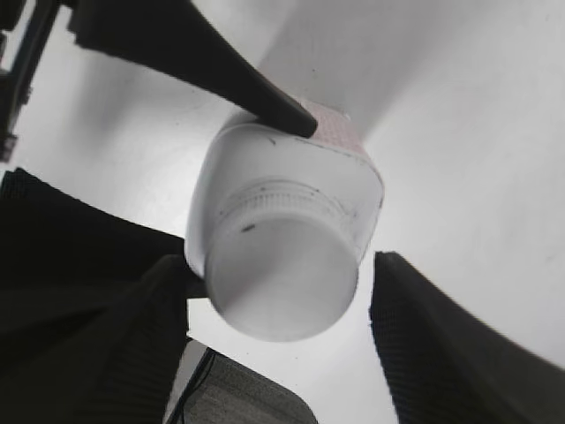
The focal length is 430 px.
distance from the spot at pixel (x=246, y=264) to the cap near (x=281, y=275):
0.01 m.
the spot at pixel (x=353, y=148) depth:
0.13 m.
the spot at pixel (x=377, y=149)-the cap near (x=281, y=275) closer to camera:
The cap near (x=281, y=275).
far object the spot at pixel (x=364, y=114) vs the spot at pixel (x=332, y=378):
The spot at pixel (x=332, y=378).
